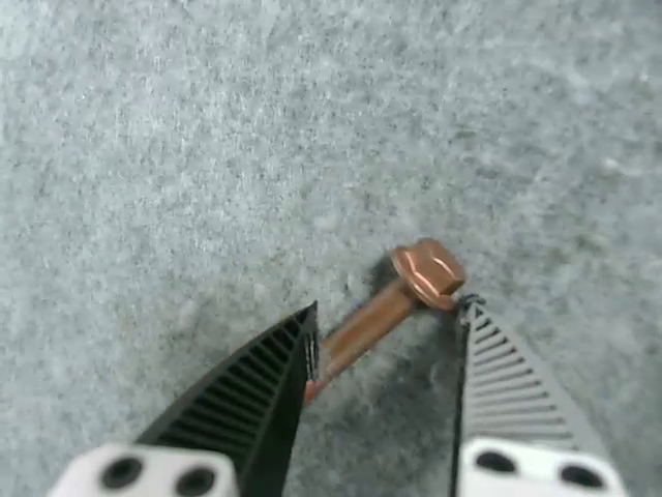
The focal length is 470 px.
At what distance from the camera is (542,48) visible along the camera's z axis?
109mm

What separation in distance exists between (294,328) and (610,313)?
0.074 m

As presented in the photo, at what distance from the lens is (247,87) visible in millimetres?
137

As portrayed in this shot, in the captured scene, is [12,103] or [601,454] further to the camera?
[12,103]

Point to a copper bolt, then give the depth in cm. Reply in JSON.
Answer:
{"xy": [385, 302], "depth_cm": 12.0}

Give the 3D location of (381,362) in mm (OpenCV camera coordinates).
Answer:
(14, 30, 125)

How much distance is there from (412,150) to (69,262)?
125mm

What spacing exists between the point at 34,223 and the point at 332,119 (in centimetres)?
11.9

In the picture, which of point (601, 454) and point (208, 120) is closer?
point (601, 454)

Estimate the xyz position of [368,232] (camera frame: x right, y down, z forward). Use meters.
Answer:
(0.010, -0.005, 0.125)

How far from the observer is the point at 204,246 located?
144 mm

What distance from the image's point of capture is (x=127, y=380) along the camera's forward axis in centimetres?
15.7

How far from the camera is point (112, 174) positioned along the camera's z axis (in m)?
0.157

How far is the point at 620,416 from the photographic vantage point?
0.342ft

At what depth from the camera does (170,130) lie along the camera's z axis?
0.148m

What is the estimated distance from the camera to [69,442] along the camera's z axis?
16.8cm

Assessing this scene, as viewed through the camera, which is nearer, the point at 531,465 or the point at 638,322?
the point at 531,465

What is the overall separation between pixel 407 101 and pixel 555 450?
0.279 ft
